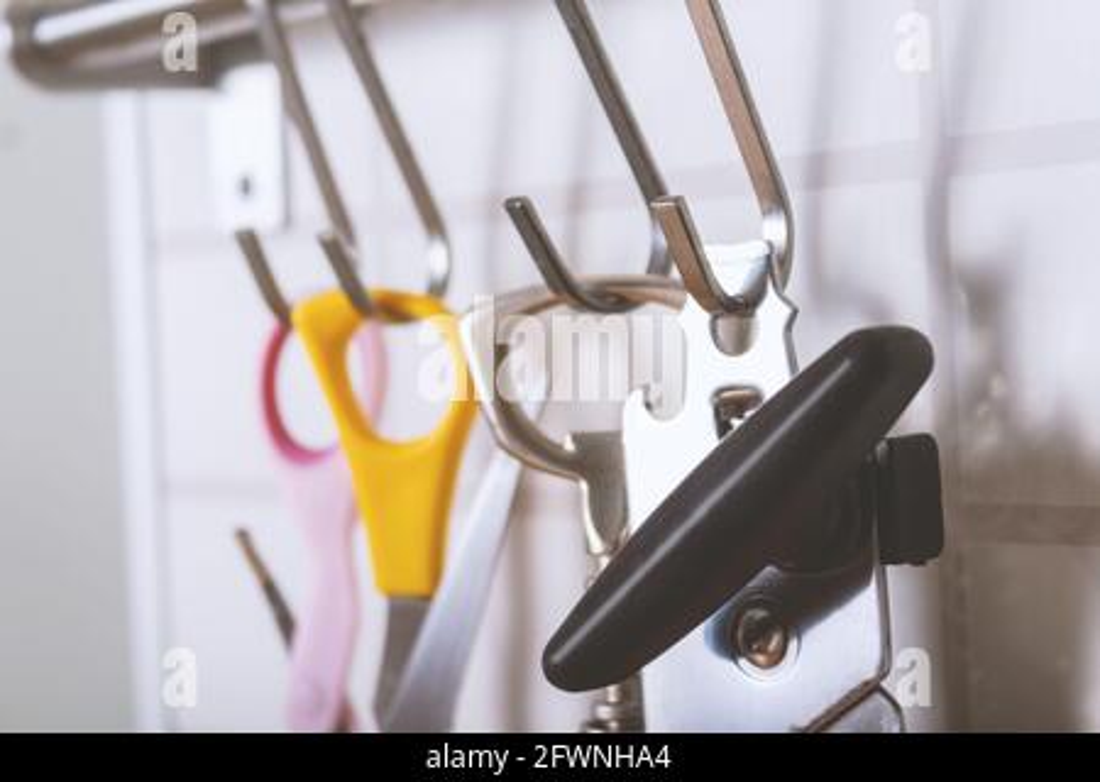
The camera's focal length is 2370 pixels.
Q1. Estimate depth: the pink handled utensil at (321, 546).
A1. 708mm

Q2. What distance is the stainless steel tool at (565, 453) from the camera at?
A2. 604mm

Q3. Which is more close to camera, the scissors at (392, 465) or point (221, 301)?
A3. the scissors at (392, 465)

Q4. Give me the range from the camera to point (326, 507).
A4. 704mm

